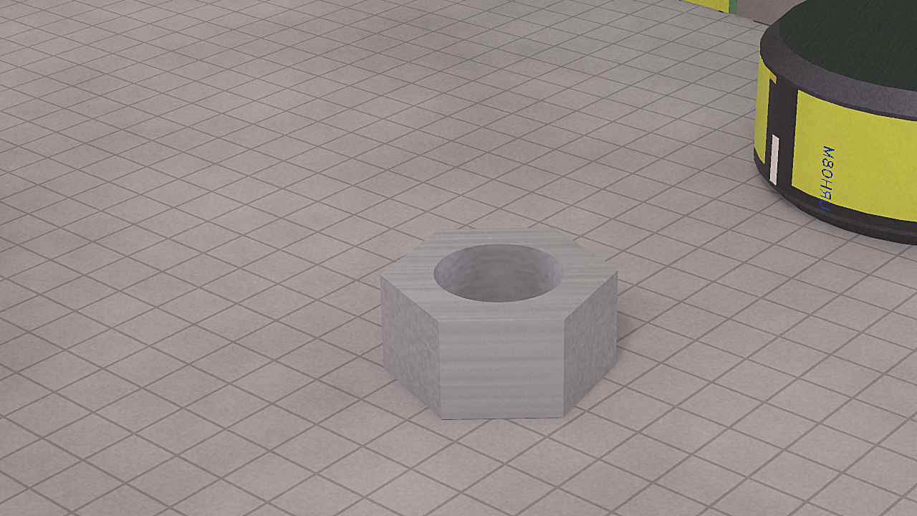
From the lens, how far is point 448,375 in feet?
1.089

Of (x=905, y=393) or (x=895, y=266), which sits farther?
(x=895, y=266)

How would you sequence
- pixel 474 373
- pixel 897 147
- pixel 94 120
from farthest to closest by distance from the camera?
pixel 94 120 → pixel 897 147 → pixel 474 373

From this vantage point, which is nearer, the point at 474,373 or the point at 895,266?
the point at 474,373

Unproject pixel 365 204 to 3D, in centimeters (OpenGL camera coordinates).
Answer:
(-2.1, 1.2, -42.2)

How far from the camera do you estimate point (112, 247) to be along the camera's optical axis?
0.404 metres

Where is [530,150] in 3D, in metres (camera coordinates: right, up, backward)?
(0.018, 0.026, -0.449)

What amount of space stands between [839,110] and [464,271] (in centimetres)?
9.3

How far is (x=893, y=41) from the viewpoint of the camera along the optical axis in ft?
1.349

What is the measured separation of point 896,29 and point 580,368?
132mm

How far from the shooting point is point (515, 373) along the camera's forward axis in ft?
1.089

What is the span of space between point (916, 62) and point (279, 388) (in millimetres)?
157

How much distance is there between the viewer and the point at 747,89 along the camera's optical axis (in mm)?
484

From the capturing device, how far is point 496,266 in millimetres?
357

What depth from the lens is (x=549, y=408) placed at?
33.5cm

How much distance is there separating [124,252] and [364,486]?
11.0 cm

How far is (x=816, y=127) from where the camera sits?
397mm
